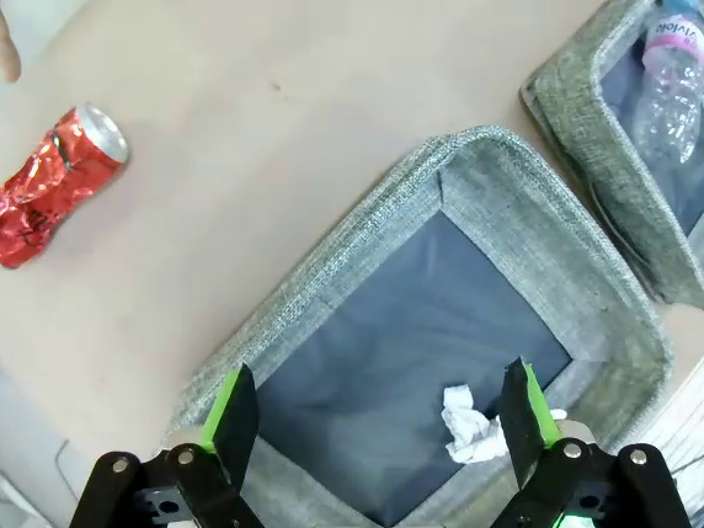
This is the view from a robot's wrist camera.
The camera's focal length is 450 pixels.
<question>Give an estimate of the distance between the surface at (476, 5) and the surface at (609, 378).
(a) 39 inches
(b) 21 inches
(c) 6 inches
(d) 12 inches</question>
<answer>(d) 12 inches</answer>
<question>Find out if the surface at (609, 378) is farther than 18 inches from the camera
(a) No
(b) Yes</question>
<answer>(a) No</answer>
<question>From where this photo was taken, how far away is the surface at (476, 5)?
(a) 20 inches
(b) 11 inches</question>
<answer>(b) 11 inches</answer>
